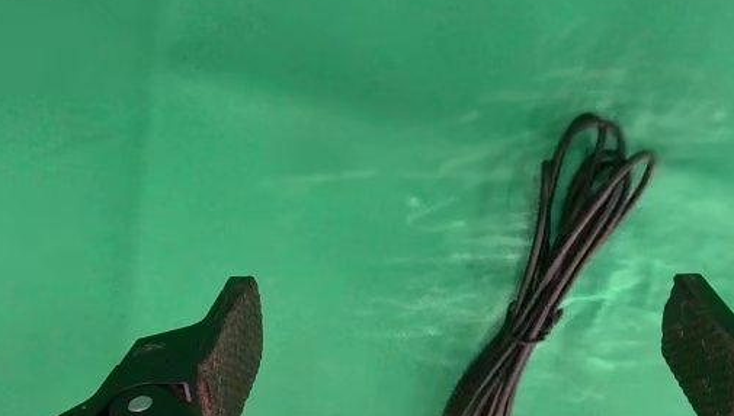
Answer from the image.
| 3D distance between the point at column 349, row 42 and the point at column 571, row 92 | 7.4 cm. |
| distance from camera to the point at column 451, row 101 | 20.9 cm. |
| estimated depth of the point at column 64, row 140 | 21.6 cm. |
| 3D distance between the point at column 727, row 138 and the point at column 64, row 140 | 22.0 cm. |
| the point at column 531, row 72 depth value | 20.6 cm. |
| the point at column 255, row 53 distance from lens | 20.8 cm. |
